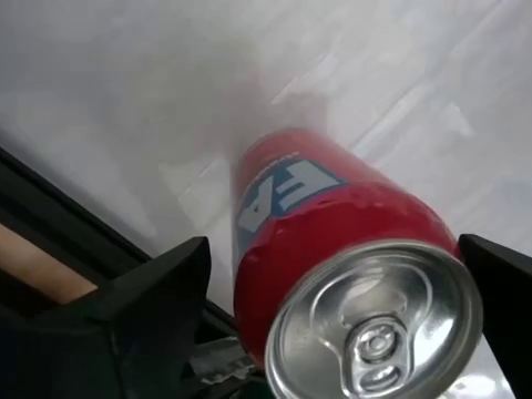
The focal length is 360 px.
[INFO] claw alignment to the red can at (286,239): 0.5 in to the left, then 0.4 in up
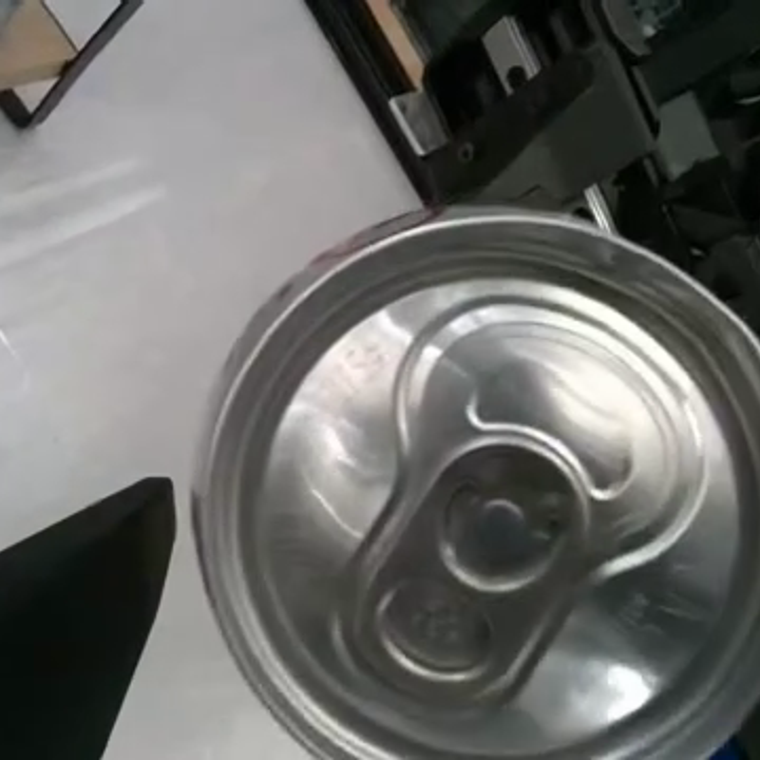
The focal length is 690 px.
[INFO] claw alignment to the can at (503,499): 0.2 in to the right, then 0.9 in up
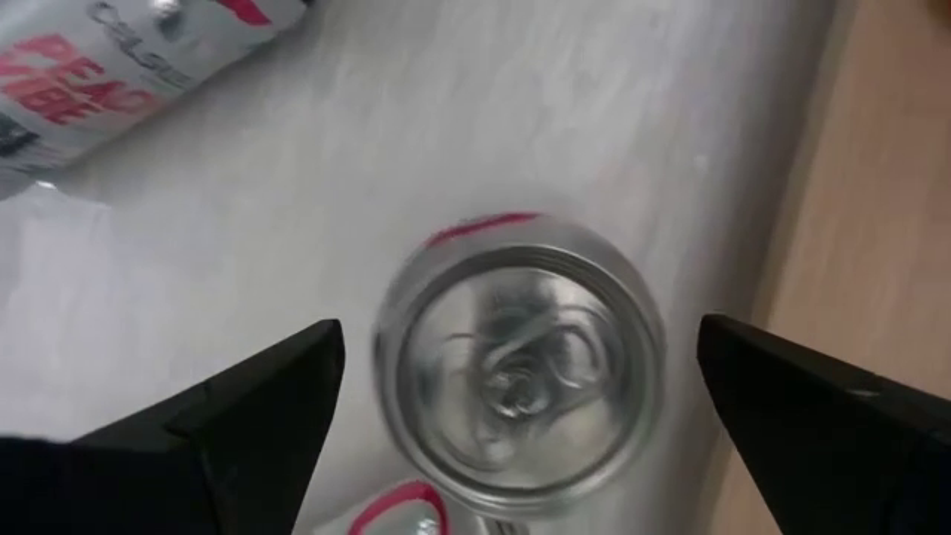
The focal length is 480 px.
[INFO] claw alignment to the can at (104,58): 5.3 in to the left, then 2.5 in up
